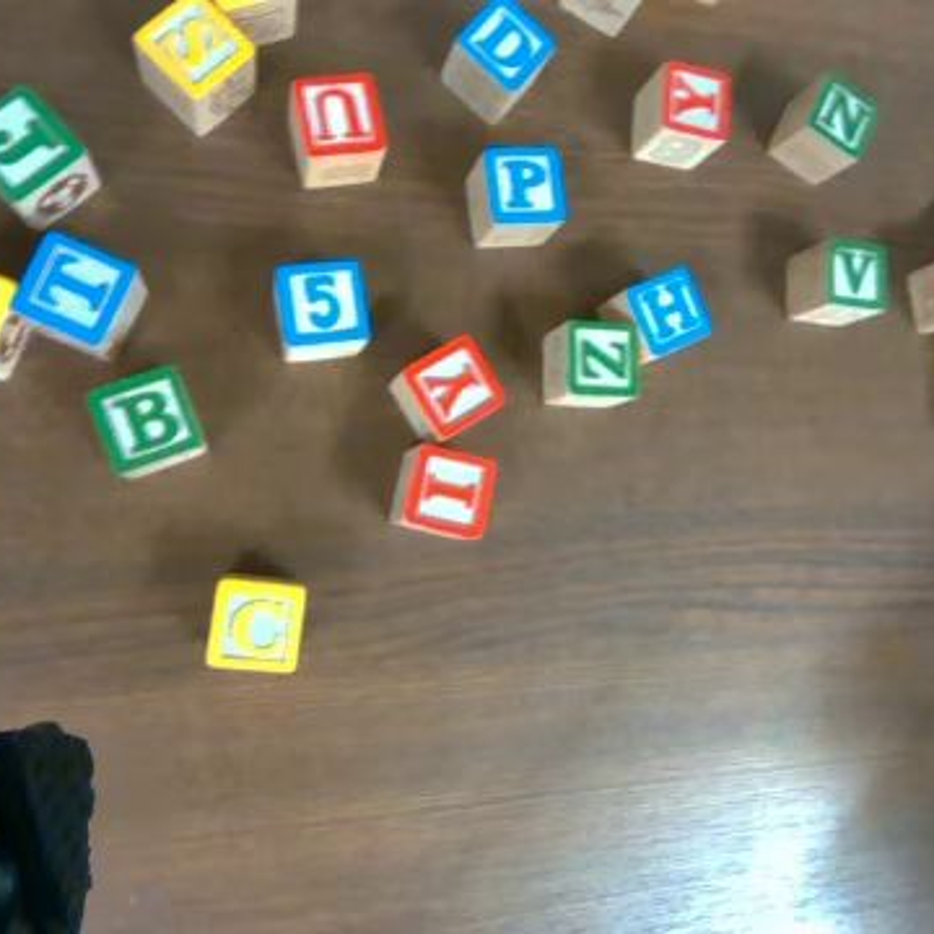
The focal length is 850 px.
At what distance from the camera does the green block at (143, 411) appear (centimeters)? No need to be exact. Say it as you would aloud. twenty-eight centimetres
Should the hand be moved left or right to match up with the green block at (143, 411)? left
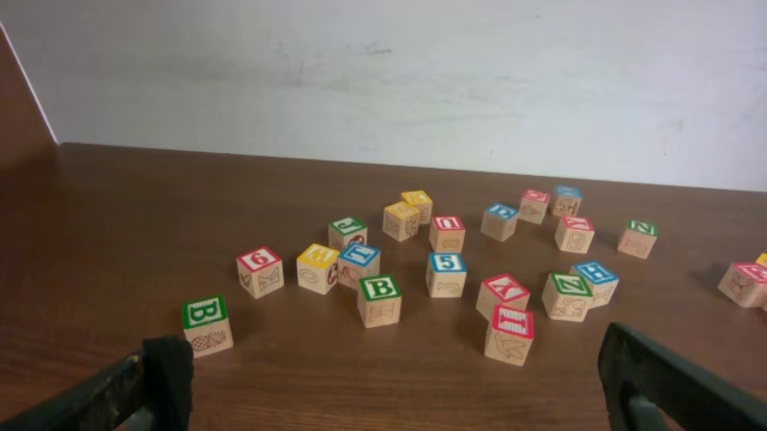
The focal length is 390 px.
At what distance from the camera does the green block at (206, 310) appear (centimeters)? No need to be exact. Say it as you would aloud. twenty-nine centimetres
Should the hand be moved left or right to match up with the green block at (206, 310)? left
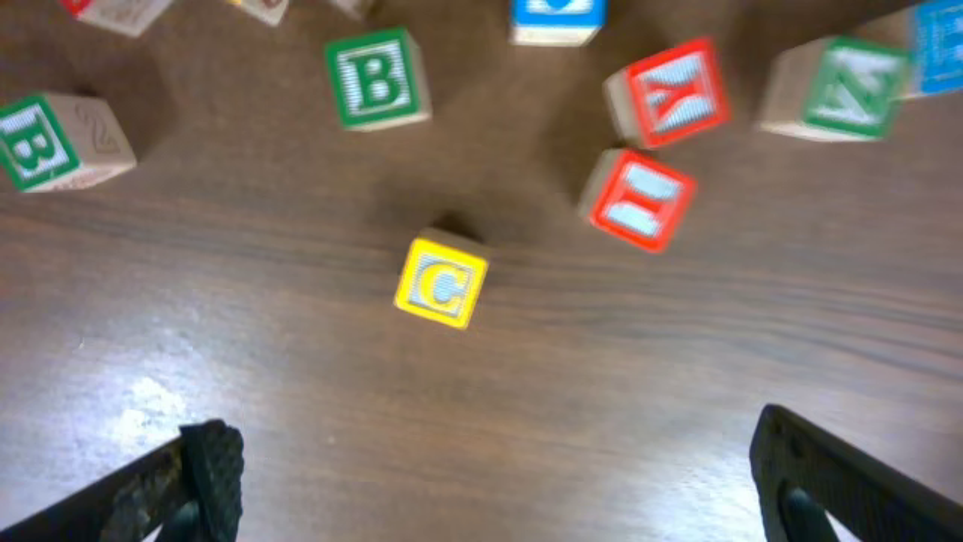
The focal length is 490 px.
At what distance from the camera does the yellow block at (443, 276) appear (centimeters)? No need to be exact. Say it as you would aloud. nineteen centimetres
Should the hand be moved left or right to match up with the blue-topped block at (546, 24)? right
